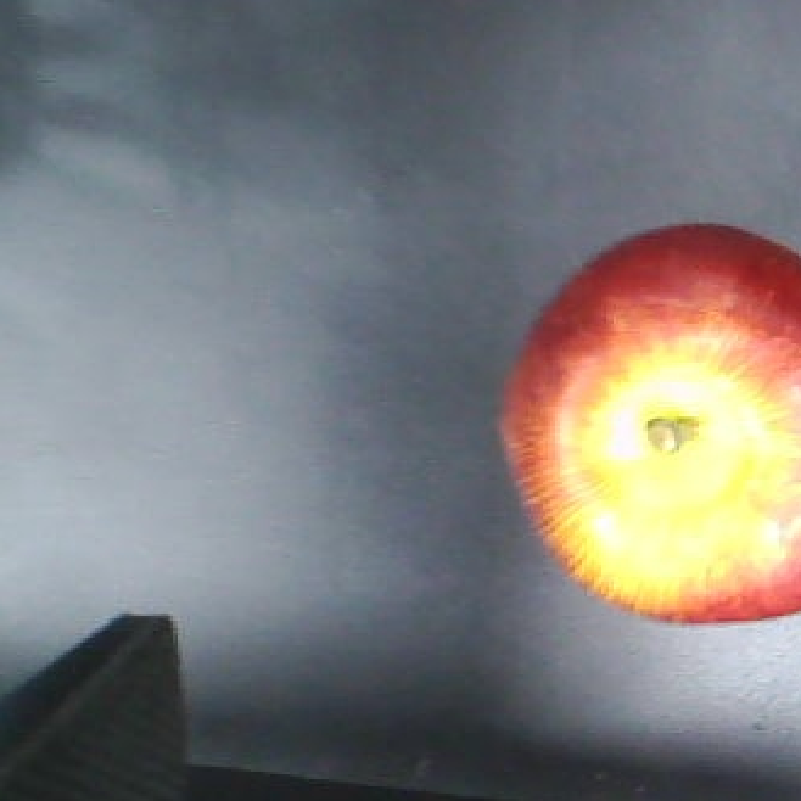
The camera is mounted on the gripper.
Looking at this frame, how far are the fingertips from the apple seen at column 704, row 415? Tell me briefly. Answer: Around 88 millimetres to the apple seen at column 704, row 415.
